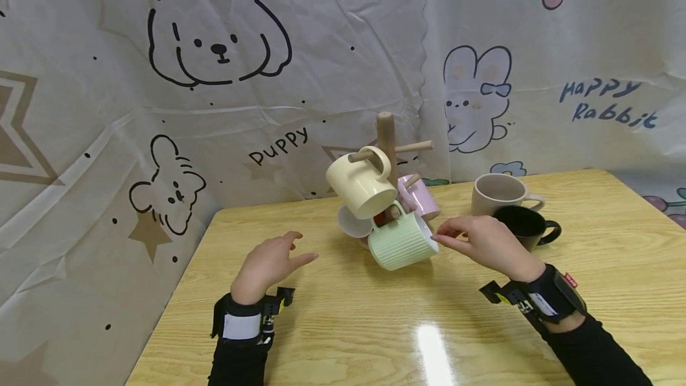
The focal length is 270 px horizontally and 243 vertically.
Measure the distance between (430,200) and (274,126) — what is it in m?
0.36

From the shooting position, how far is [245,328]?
0.32 m

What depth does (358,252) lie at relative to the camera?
1.839ft

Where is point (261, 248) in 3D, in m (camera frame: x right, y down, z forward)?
(-0.125, 0.088, 0.381)

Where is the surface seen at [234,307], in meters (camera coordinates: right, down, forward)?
(-0.136, 0.150, 0.316)

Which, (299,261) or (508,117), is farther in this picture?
(508,117)

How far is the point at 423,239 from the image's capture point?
16.77 inches

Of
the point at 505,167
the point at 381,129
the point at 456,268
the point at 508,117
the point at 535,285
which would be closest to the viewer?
the point at 535,285

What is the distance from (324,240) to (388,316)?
223mm

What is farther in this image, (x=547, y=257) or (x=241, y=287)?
(x=547, y=257)

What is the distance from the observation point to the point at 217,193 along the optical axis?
689 millimetres

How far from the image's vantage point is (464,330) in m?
0.42

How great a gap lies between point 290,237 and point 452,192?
437 millimetres

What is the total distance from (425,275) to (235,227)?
1.550 ft

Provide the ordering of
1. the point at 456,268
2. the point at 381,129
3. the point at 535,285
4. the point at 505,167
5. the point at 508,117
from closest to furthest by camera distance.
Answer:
the point at 535,285 < the point at 381,129 < the point at 456,268 < the point at 508,117 < the point at 505,167

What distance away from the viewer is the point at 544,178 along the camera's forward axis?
64.9 centimetres

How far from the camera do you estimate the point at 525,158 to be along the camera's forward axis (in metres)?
0.64

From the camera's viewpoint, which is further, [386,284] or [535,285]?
[386,284]

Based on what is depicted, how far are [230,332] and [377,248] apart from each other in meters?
0.24

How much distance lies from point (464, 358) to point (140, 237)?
581 mm

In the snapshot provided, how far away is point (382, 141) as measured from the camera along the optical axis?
0.40 meters

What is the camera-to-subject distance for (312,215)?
2.185ft

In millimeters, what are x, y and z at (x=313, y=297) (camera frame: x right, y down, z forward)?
(-65, 214, 495)
